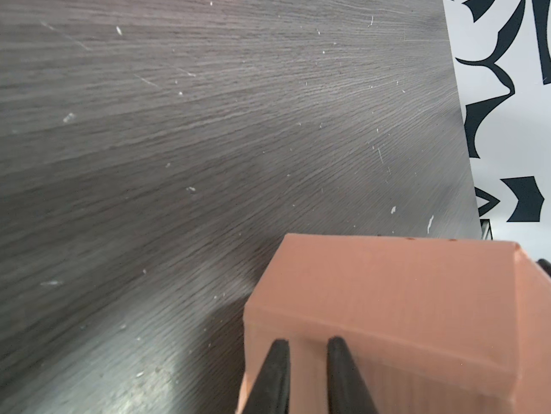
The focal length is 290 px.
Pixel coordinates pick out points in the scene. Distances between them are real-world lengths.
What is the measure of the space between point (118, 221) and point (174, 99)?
59mm

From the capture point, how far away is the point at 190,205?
147 millimetres

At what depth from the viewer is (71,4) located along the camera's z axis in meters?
0.118

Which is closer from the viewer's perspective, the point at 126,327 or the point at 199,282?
the point at 126,327

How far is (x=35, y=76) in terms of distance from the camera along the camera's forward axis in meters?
0.110

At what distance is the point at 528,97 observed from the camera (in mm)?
489

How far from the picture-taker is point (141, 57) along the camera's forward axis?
134 mm

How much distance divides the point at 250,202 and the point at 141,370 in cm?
8.9

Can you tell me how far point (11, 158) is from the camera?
0.348 ft

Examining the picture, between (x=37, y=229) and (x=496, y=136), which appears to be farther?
(x=496, y=136)

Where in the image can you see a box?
[396,303]

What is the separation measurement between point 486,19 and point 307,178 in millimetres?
573

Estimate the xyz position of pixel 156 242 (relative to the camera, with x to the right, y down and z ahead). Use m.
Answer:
(-0.052, 0.014, 0.136)

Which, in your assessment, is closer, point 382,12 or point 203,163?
point 203,163

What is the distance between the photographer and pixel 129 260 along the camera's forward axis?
0.422 feet

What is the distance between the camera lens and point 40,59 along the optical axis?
111 millimetres

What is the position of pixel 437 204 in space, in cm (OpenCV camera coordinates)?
(23.8, -0.4, 39.3)

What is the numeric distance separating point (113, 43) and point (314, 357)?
143 millimetres
